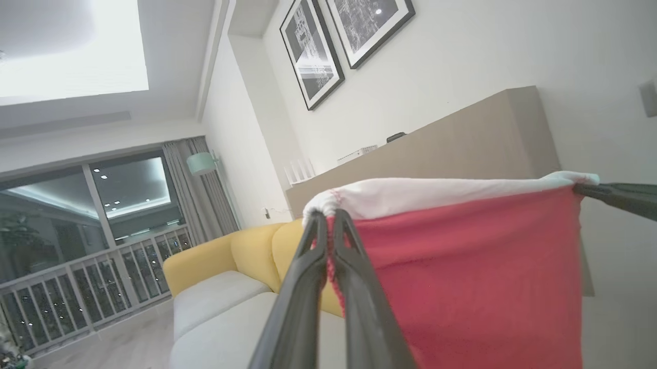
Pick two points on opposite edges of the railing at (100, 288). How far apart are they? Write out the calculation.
True size ≈ 84.3 cm
Edges: (89, 255), (111, 321)
Apparent size = sqrt((111 - 89)^2 + (321 - 255)^2) = 70 px
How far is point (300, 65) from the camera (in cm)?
169.8
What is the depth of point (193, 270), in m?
2.448
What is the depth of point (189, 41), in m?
2.170
